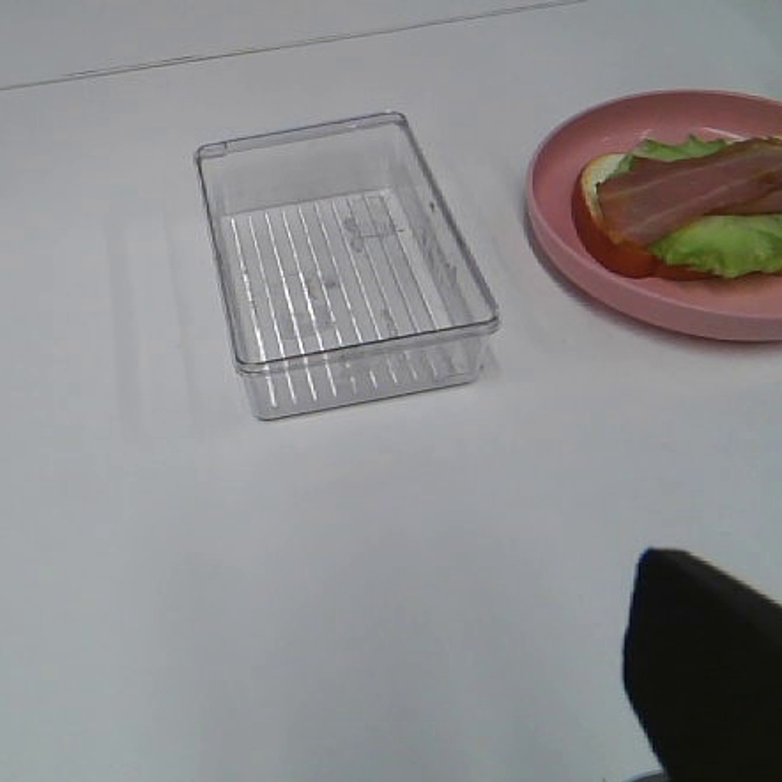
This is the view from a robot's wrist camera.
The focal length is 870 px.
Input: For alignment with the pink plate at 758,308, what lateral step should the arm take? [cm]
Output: right 26.5 centimetres
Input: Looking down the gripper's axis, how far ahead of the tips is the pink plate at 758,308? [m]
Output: 0.353 metres
